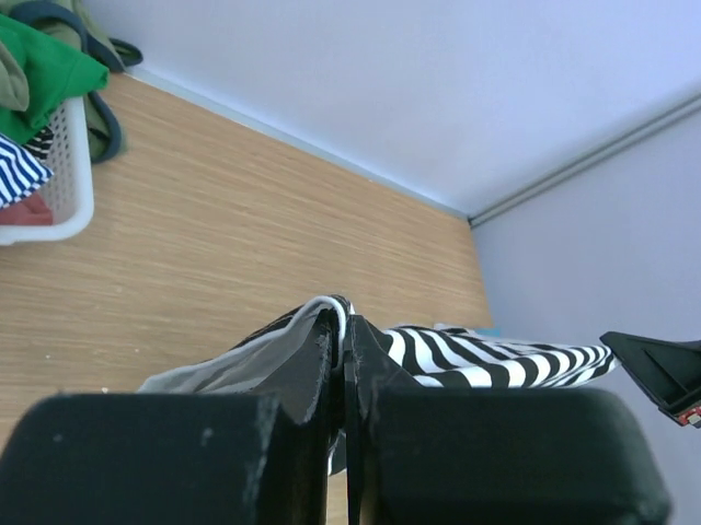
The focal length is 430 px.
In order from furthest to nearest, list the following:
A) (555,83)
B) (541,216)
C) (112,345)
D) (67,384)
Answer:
(541,216)
(555,83)
(112,345)
(67,384)

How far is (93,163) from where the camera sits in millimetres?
513

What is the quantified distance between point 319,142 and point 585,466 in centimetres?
81.0

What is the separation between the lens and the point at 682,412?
14.87 inches

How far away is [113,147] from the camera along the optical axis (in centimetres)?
50.9

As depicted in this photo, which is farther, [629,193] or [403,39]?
[629,193]

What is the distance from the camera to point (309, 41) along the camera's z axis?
0.612m

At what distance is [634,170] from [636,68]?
0.214 m

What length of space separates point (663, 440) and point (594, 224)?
1.377 ft

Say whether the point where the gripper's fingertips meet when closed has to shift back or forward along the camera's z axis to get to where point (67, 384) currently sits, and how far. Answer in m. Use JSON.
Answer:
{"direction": "forward", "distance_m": 0.266}

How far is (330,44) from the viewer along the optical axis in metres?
0.620

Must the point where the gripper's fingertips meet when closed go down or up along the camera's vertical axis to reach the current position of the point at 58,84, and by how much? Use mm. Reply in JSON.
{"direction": "up", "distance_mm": 187}

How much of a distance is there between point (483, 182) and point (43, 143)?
831mm

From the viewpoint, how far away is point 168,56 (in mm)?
610

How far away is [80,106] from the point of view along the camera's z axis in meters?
0.418

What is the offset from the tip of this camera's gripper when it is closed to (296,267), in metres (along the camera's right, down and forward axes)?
(-0.081, -0.014, 0.510)

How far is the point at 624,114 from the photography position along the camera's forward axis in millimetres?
819

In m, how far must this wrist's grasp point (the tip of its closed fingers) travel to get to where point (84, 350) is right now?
0.399

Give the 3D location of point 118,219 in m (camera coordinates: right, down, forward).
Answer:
(-0.278, -0.055, 0.510)

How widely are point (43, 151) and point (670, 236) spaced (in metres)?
0.966

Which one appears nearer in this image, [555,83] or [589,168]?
[555,83]

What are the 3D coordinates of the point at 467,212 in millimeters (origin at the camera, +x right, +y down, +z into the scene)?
(294, -133, 1092)

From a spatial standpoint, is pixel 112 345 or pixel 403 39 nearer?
pixel 112 345

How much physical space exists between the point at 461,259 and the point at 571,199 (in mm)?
271

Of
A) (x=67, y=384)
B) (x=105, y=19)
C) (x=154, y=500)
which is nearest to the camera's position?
(x=154, y=500)

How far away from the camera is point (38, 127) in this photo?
406 millimetres

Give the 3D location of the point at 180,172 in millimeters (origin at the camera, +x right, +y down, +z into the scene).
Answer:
(-236, -128, 589)
